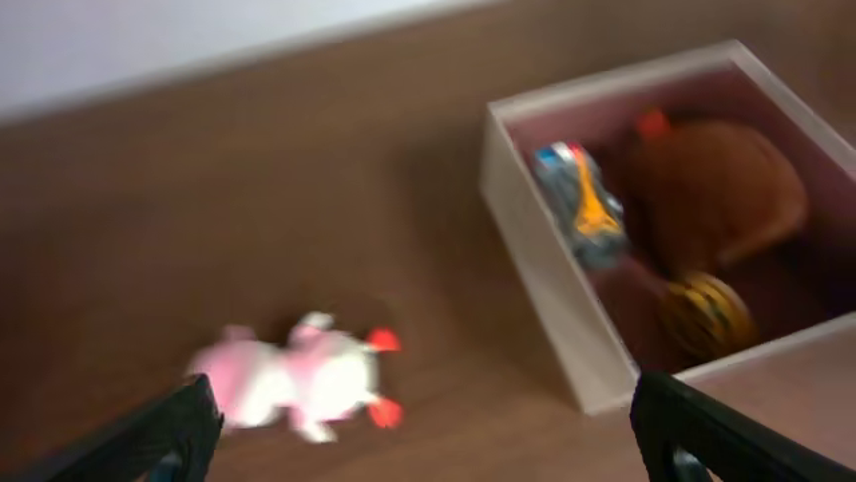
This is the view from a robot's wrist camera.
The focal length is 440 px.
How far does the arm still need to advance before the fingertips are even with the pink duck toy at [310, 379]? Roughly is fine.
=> Still 0.12 m.
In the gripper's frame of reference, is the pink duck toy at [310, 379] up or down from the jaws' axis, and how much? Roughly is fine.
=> It's 0.11 m down.
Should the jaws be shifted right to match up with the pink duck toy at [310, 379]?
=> No
